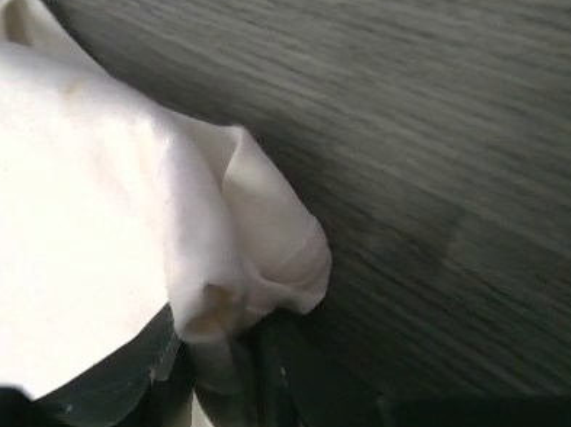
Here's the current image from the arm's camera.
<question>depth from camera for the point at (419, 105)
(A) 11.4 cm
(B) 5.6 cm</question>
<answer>A</answer>
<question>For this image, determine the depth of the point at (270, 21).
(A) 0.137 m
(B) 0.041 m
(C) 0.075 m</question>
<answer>A</answer>
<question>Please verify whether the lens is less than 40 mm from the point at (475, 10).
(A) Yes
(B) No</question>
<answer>B</answer>
